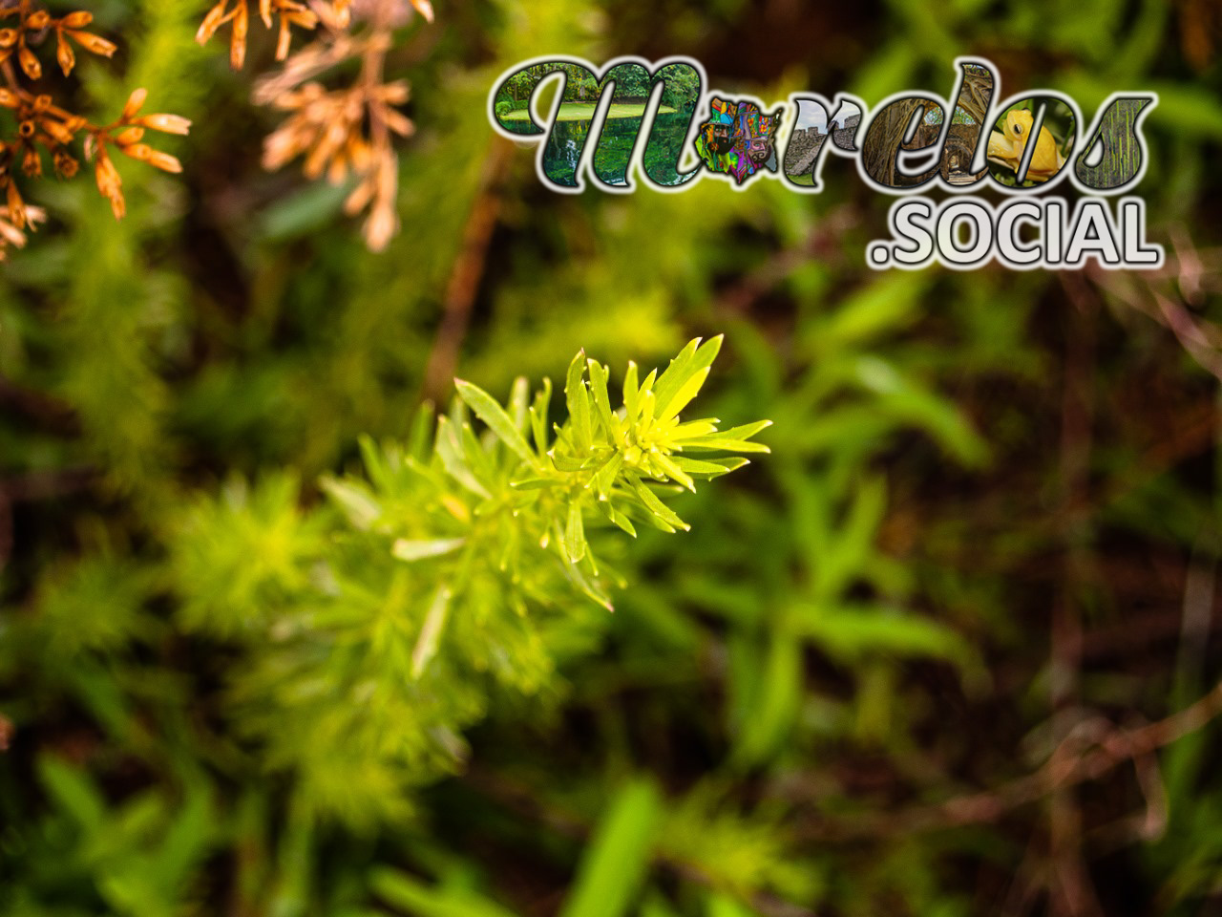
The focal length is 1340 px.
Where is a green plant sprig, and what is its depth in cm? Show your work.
Position in the image: (436, 572)
Endpoints: (236, 710), (720, 343)
Span in pixels = √((720 − 236)² + (710 − 343)²) = 607 px
Actual span ≈ 8.0 cm
Depth = focal length × actual span / span in pixels = 1340 × 8.0 / 607 = 17.7 cm
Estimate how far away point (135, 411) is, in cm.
23.5
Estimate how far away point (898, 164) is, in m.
0.193
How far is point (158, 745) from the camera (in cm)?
25.2
